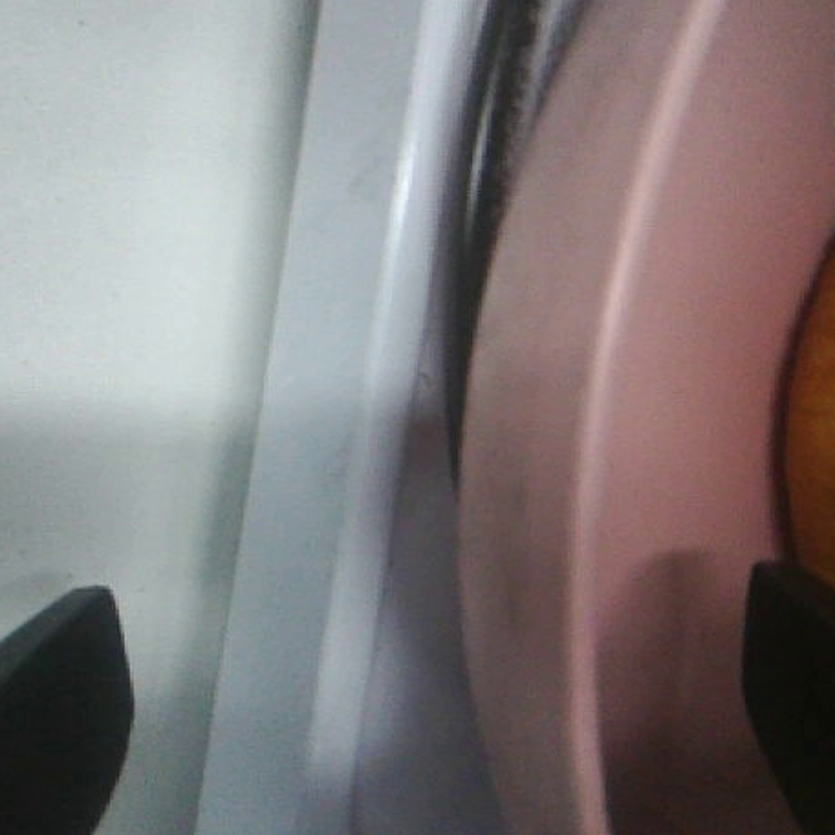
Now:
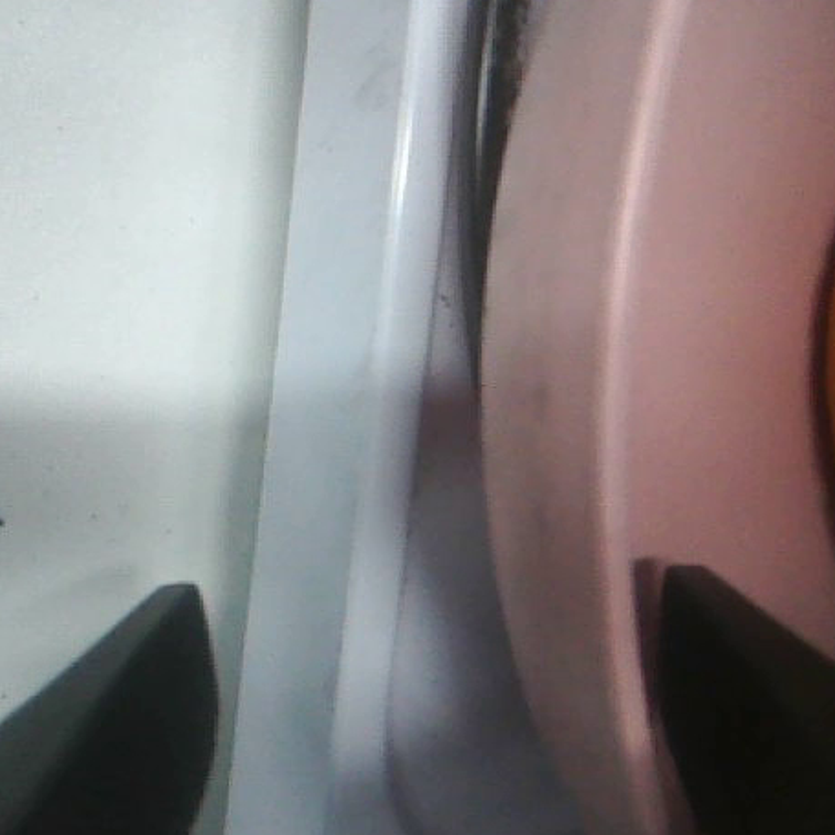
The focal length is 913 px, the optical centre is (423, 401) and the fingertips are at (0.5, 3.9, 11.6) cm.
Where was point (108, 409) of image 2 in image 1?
[92, 433]
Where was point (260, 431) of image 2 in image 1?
[245, 458]
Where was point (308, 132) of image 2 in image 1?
[304, 206]
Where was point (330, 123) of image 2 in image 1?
[324, 206]
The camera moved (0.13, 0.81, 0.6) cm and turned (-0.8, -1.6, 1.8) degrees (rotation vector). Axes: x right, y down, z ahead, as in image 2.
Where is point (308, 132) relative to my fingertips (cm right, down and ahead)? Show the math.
Same point in image 1: (304, 206)
Lens distortion: small
With the camera's turn undone = (304, 206) rotated by (0.8, 1.6, -1.8) degrees = (323, 197)
Parallax in y = 197 - 132 = 65 px
Pixels from centre = 197 - 401 = -204 px
Depth = (focal length * move down - pixels from centre * move ahead) / parallax = (913 * 0.81 - (-204) * 0.6) / 65 = (739.53 - (-122.4)) / 65 = 861.93 / 65 = 13.3 cm
Right of the camera = (x - centre x) * depth / focal length = (308 - 423) * 13.3 / 913 = -1.7 cm
Down from the camera = (y - centre y) * depth / focal length = (132 - 401) * 13.3 / 913 = -3.9 cm
From the fingertips = (right, down, depth) - fingertips = (-1.7, -3.9, 13.3) - (0.5, 3.9, 11.6) = (-2.2, -7.8, 1.7) cm
Between the fingers? no
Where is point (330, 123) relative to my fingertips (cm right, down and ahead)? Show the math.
Same point in image 1: (324, 206)
Lens distortion: small
With the camera's turn undone = (324, 206) rotated by (0.8, 1.6, -1.8) degrees = (343, 196)
Parallax in y = 196 - 123 = 73 px
Pixels from centre = 196 - 401 = -205 px
Depth = (focal length * move down - pixels from centre * move ahead) / parallax = (913 * 0.81 - (-205) * 0.6) / 73 = (739.53 - (-123)) / 73 = 862.53 / 73 = 11.8 cm
Right of the camera = (x - centre x) * depth / focal length = (330 - 423) * 11.8 / 913 = -1.2 cm
Down from the camera = (y - centre y) * depth / focal length = (123 - 401) * 11.8 / 913 = -3.6 cm
From the fingertips = (right, down, depth) - fingertips = (-1.2, -3.6, 11.8) - (0.5, 3.9, 11.6) = (-1.7, -7.5, 0.2) cm
Between the fingers? no
